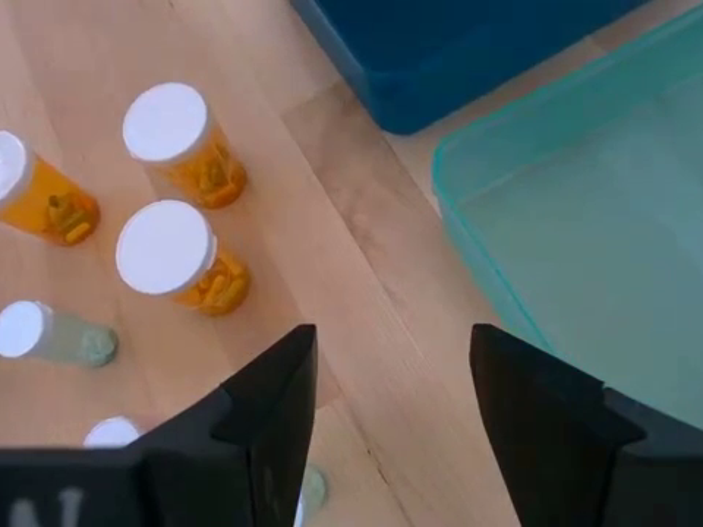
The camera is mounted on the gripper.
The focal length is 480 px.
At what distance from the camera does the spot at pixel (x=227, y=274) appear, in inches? about 10 inches
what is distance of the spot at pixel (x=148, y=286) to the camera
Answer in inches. about 8 inches
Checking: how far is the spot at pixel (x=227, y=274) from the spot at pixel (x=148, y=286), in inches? about 2 inches
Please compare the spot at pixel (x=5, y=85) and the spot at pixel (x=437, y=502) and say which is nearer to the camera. the spot at pixel (x=437, y=502)
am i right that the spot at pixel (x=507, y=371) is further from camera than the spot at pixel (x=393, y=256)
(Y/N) N
